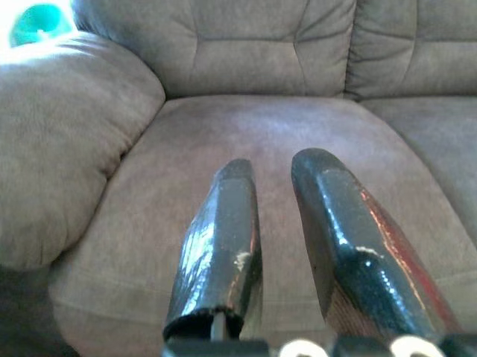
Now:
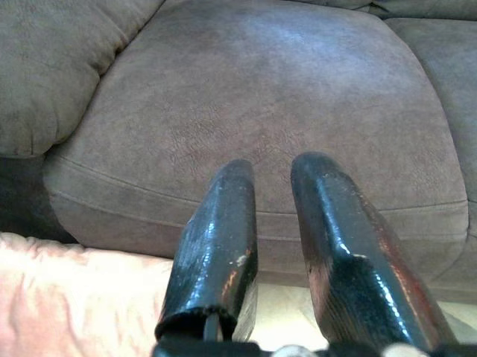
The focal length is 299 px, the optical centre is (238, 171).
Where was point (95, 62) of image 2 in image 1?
[102, 168]
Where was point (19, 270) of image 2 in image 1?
out of view
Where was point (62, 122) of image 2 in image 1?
[71, 228]
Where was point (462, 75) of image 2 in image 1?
[441, 144]
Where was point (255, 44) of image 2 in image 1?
[248, 136]
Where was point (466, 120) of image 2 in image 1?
[457, 184]
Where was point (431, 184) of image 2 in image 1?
[442, 251]
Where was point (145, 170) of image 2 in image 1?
[154, 269]
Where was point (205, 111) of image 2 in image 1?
hidden
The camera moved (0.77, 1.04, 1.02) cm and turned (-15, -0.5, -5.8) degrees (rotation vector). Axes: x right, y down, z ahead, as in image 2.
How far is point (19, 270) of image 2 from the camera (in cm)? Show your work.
Same point in image 1: out of view, so can't triangulate
Depth by eye ≈ 35.9 cm
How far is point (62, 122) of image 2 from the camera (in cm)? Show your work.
Same point in image 1: (71, 228)
Lens distortion: small
Corrected for the turn = (71, 228) rotated by (15, 0.5, 5.8) degrees = (75, 132)
Parallax in x = 75 − 62 = 13 px
Pixels from centre = 75 − 238 = -163 px
Depth = (focal length × move right − pixels from centre × move ahead) ÷ parallax = (299 × 0.77 − (-163) × 1.02) ÷ 13 = (230.23 − (-166.26)) ÷ 13 = 396.49 ÷ 13 = 30.5 cm
